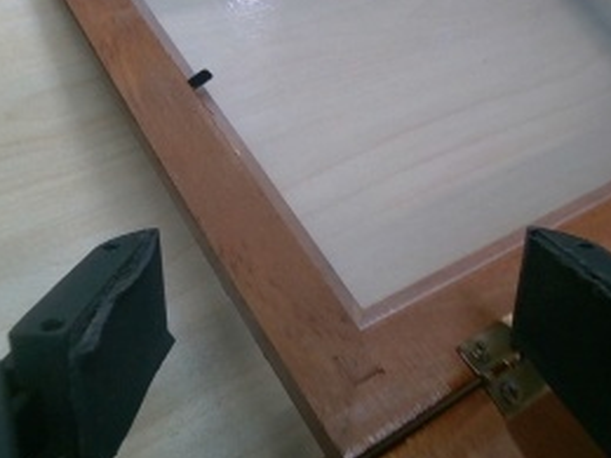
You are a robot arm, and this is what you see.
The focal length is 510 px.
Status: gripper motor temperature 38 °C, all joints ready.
Tell me how far into the scene the point at (579, 353) sits, measured from the camera. In cm, please. Answer: 7.7
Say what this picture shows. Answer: It shows a close view of the corner of a hinged wooden frame with a clear pane, seen between two dark gripper fingers.
How much distance separates the camera from the point at (224, 428)? In cm, please. Answer: 12.9
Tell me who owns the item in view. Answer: I can't tell who owns it from the photo.
Let me know the depth of the brass hinges seen at (497, 360). In cm, please. Answer: 8.8
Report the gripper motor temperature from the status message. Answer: 38 °C
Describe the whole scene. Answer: A reddish-brown wooden frame holding a clear pane lies on a pale surface with a wood grain. A brass-coloured hinge joins the frame to another wooden piece at the lower right, and a small black tab sits at the inner edge of the frame. Two dark gripper fingers reach in from the left and right sides.
Camera-to-point at (106, 45) range? In cm, please. Answer: 13.1
